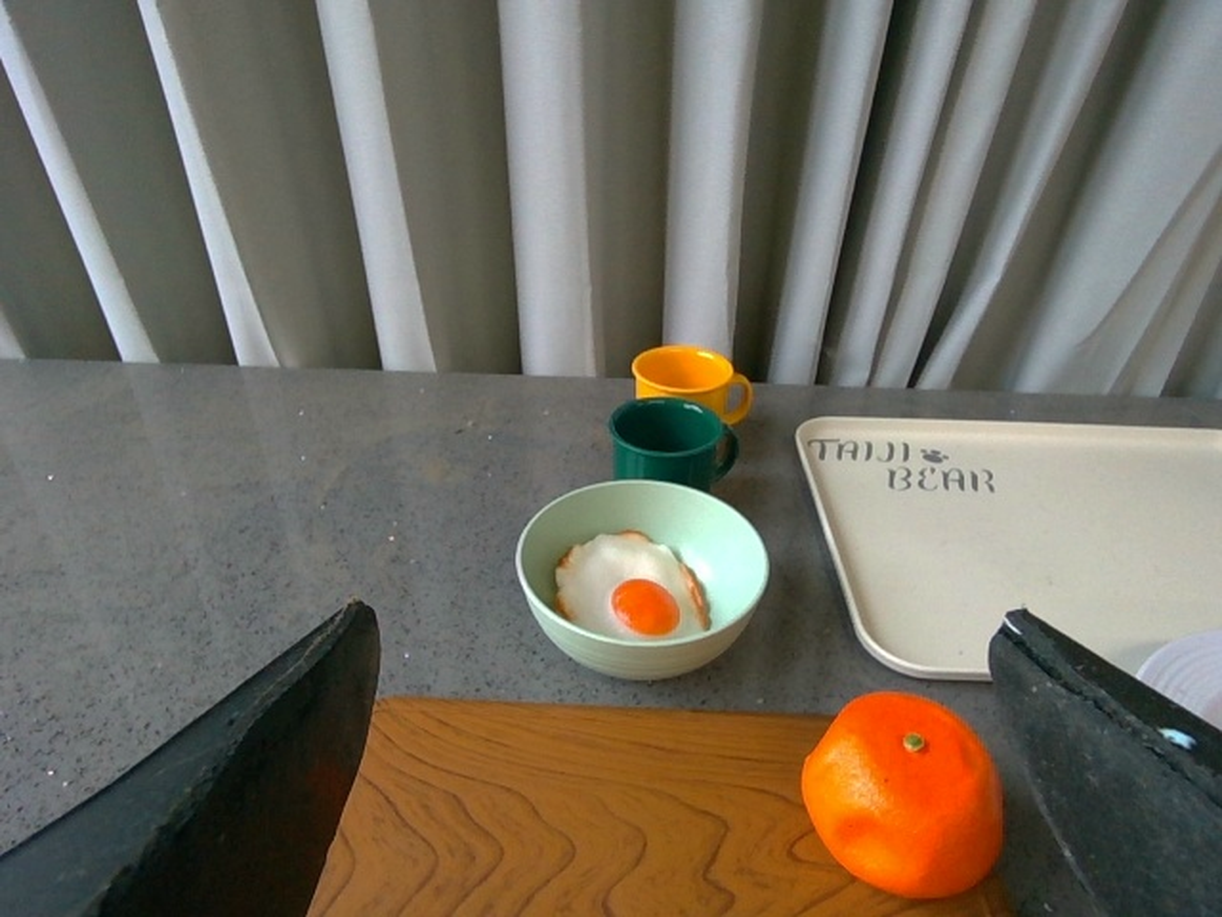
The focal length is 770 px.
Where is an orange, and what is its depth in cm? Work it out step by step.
Position in the image: (902, 784)
Endpoints: (802, 794), (1001, 794)
Size in pixels = 1001 - 802 = 199 px
Real size ~ 7.1 cm
Depth = focal length * real size / size in pixels = 770 * 7.1 / 199 = 27.5 cm
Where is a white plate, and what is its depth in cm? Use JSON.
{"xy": [1186, 669], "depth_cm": 36.0}
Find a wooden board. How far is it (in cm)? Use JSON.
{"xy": [489, 807], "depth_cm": 31.4}
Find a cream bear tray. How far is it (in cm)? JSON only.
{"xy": [961, 524], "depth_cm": 50.3}
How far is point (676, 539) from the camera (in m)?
0.443
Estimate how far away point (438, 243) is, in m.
0.633
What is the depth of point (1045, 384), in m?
0.674
